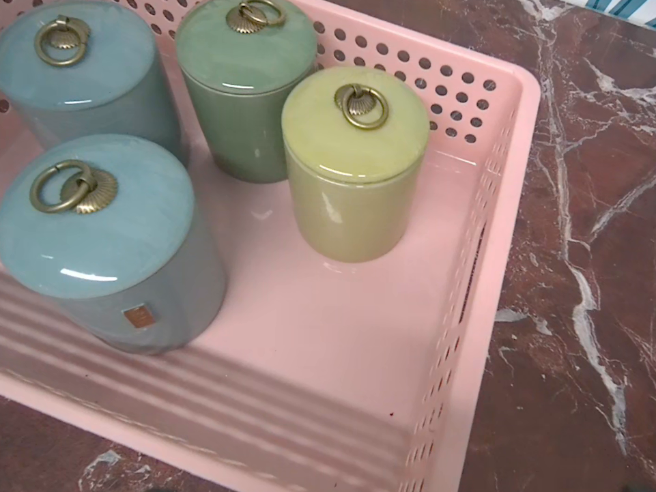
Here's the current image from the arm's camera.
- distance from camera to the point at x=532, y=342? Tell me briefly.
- From where the picture was taken, the point at x=532, y=342 is about 27.9 centimetres away.
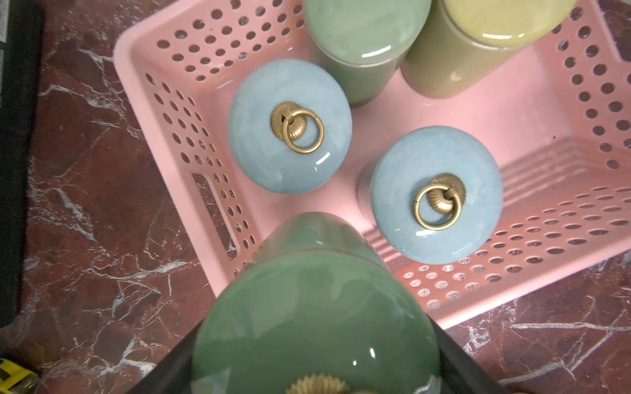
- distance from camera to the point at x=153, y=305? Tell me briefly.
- From where the picture was taken, the point at x=153, y=305 is about 24.2 centimetres away.
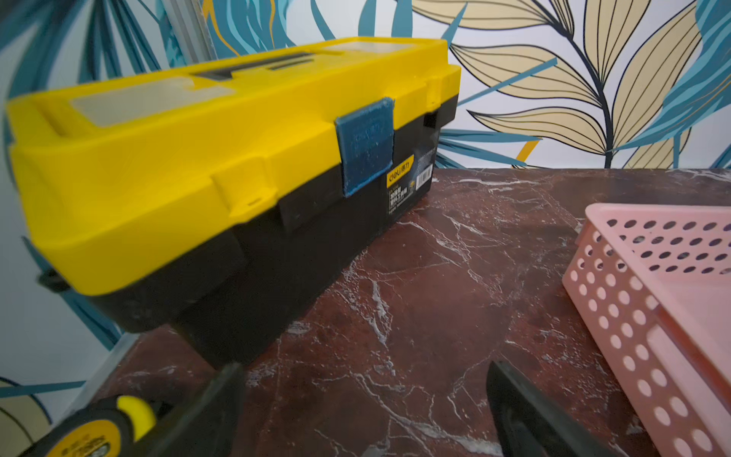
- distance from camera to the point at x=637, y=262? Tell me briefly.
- From where the picture was taken, the point at x=637, y=262 is about 16.7 centimetres away.
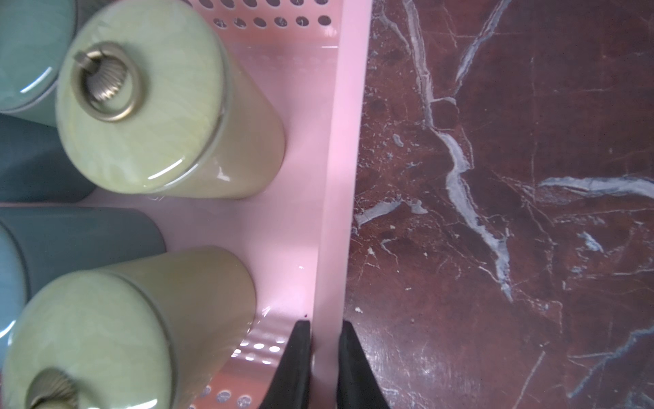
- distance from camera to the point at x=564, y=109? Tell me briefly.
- From where the picture was taken, the point at x=564, y=109 is about 15.1 centimetres away.
